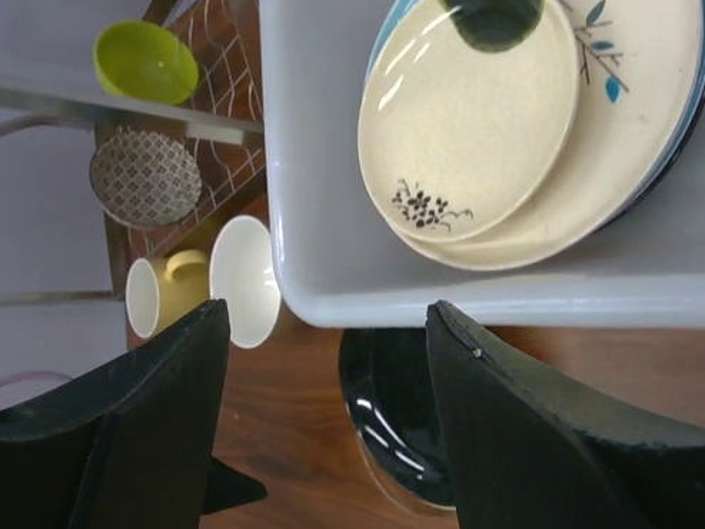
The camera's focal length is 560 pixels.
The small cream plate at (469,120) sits 32 cm from the camera.
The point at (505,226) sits 30 cm from the camera.
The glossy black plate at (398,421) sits 43 cm from the camera.
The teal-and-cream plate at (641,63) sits 26 cm from the camera.
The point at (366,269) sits 37 cm from the camera.
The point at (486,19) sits 31 cm from the camera.
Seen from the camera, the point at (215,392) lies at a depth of 13 cm.
